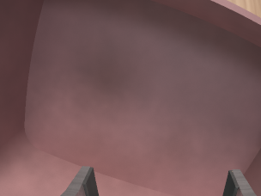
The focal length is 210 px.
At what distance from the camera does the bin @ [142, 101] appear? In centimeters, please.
Approximately 19.5 cm.
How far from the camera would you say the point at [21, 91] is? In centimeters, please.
Approximately 20.0 cm.
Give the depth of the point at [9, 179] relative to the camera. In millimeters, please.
Approximately 177 mm.
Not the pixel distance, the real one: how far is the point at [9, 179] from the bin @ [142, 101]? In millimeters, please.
Approximately 153 mm.
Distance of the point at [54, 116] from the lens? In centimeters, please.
Approximately 21.5 cm.
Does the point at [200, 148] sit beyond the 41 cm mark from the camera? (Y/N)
N.
